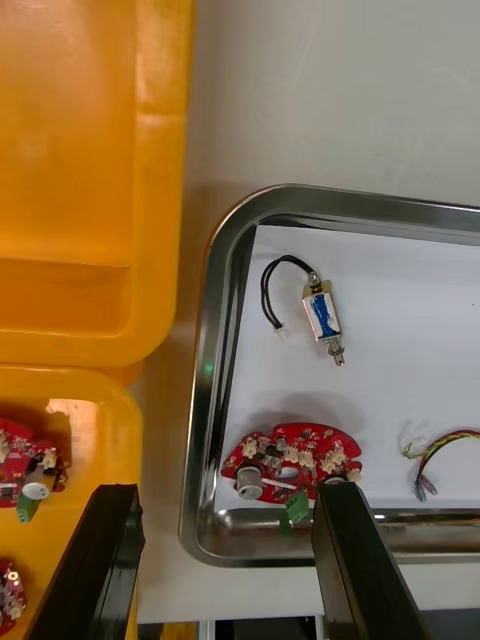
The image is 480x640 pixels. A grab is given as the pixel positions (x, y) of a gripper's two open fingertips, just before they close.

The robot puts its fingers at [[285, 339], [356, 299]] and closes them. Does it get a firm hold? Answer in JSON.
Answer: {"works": true}

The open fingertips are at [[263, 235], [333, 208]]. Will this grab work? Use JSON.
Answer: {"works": false, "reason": "misses"}

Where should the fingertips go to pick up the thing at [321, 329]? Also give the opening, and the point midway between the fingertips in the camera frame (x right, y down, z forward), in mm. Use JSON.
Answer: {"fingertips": [[285, 322], [349, 302]], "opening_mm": 38, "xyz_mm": [50, 1, 224]}

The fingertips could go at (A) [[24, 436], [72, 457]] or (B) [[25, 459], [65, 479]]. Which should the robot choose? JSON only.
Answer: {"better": "B", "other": "slips"}

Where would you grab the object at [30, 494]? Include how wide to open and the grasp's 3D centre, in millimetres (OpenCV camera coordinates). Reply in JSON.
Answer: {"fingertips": [[19, 455], [73, 481]], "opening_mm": 37, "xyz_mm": [-111, 96, 236]}

